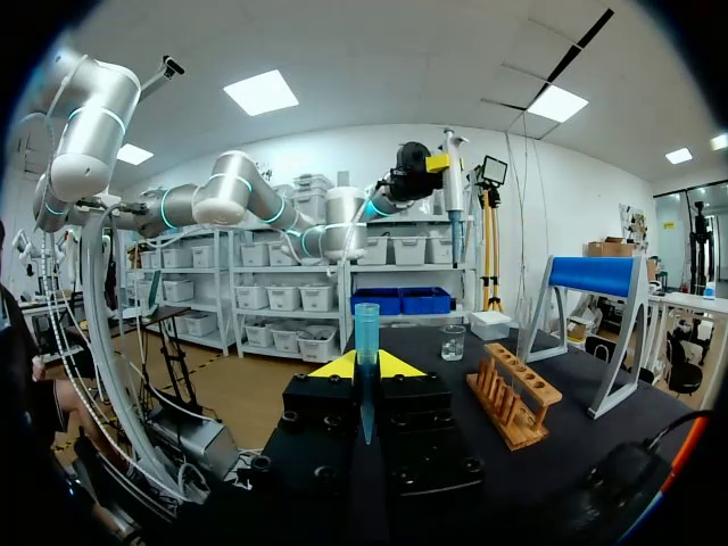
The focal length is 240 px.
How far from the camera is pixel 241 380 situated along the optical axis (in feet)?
5.56

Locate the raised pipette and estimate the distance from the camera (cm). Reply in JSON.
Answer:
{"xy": [454, 183], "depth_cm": 33.4}

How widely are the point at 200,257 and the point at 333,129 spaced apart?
2162 mm

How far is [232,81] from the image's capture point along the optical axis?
4.675 feet

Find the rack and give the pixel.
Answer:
(518, 393)

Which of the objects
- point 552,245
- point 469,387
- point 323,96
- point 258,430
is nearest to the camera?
point 469,387

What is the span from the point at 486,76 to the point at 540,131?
137.7 centimetres

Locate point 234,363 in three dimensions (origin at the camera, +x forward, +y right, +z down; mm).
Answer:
(2000, -1349, 984)

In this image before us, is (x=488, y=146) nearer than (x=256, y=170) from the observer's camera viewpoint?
No

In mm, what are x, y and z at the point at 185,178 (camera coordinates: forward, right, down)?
(2753, -2856, -1369)

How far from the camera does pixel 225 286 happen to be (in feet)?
8.35

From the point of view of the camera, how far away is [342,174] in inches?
79.47

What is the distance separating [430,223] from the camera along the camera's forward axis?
220.7 centimetres

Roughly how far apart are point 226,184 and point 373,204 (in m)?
0.36

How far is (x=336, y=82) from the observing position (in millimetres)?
1739

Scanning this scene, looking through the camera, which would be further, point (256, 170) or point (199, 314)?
point (199, 314)

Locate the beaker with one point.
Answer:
(454, 342)

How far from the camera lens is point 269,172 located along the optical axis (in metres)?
2.63

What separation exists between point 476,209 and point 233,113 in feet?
8.95

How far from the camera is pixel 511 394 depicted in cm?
28.7
